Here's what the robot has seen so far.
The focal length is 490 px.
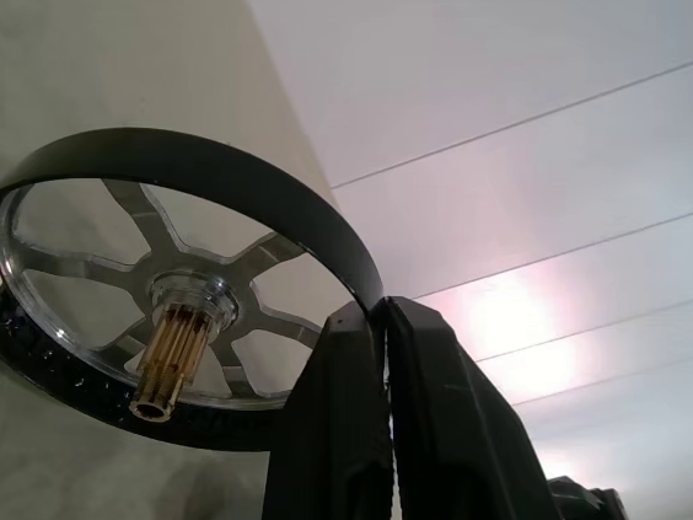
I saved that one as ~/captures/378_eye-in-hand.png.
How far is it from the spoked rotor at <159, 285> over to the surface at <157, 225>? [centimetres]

About 1.7 centimeters

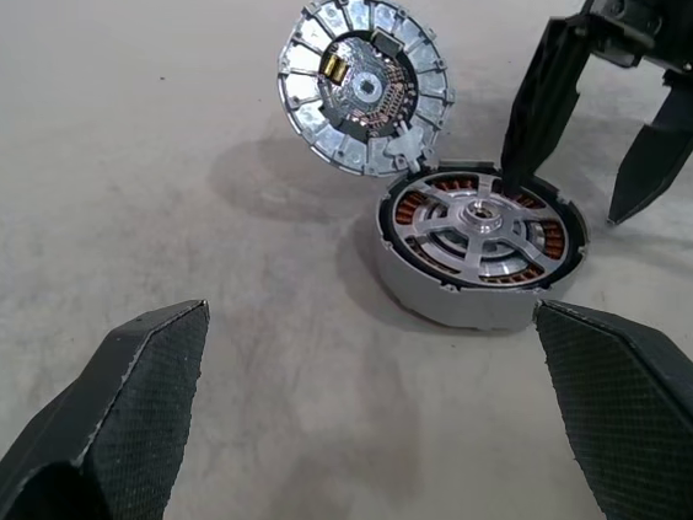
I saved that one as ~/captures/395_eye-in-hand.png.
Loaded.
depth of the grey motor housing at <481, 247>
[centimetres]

About 21.3 centimeters

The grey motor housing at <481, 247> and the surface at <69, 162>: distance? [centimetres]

About 23.9 centimeters

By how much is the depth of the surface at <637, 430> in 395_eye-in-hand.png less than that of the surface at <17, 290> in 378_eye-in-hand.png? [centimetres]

4.0 centimeters

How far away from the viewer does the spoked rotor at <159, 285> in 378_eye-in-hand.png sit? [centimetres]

About 10.8 centimeters

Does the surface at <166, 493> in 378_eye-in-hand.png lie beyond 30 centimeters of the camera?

No

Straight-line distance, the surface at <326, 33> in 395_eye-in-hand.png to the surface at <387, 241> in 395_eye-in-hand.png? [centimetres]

About 10.8 centimeters

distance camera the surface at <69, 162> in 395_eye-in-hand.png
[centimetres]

About 28.3 centimeters

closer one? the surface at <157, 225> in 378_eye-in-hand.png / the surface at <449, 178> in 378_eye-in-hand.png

The surface at <157, 225> in 378_eye-in-hand.png

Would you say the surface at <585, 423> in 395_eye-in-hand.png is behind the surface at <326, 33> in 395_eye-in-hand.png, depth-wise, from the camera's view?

No

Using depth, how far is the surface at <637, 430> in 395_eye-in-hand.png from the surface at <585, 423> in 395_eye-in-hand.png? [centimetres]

About 1.4 centimeters

